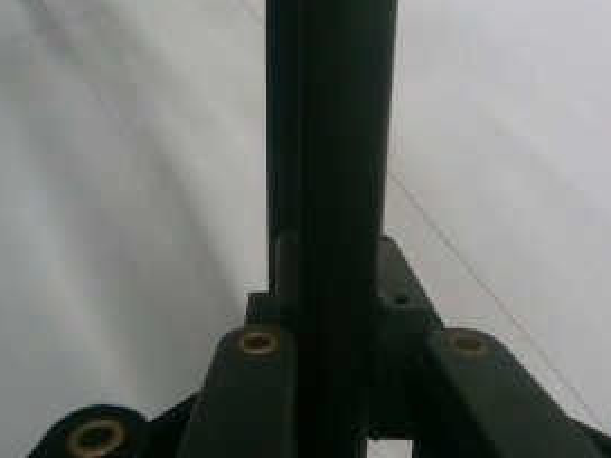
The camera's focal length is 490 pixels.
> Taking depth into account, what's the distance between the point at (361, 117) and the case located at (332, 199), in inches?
~0.5in.
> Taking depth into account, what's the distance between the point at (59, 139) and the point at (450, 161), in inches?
~6.8in.
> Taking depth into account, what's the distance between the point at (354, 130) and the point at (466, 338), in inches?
~1.5in.
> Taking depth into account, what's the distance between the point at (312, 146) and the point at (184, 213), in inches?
~5.4in.
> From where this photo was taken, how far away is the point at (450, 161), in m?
~0.223m.
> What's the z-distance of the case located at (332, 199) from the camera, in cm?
~7.0cm.
